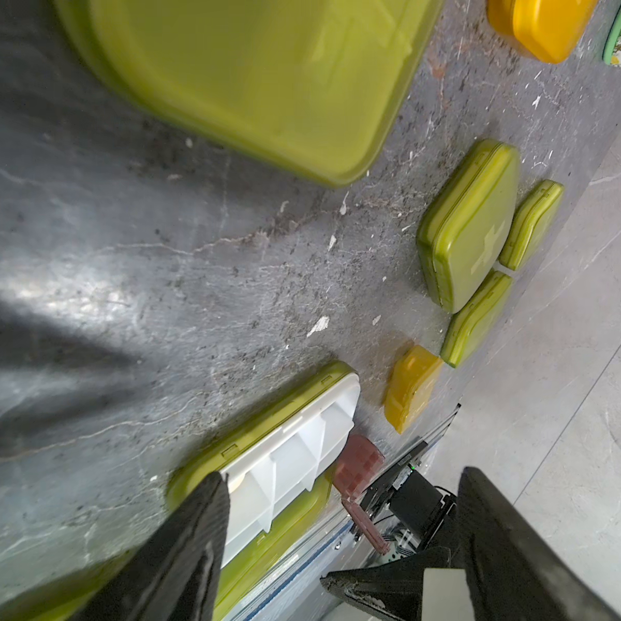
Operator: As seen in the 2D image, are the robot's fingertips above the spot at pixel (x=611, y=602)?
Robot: Yes.
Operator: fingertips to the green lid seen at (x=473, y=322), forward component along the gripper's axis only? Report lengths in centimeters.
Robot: About 20.8cm.
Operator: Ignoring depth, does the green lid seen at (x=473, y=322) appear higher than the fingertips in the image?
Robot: Yes.
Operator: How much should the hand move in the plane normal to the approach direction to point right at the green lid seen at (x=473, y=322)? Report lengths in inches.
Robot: Right: 4.7in; down: 2.8in.
